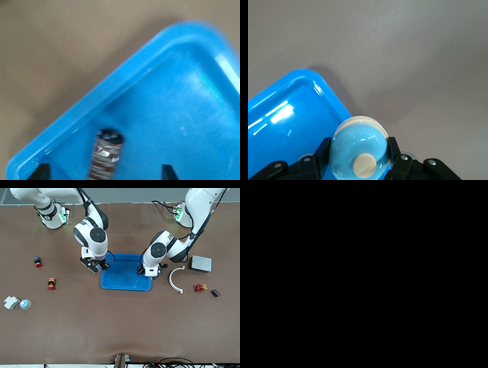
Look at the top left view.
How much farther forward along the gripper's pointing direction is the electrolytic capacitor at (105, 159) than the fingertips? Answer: That'd be 40 mm.
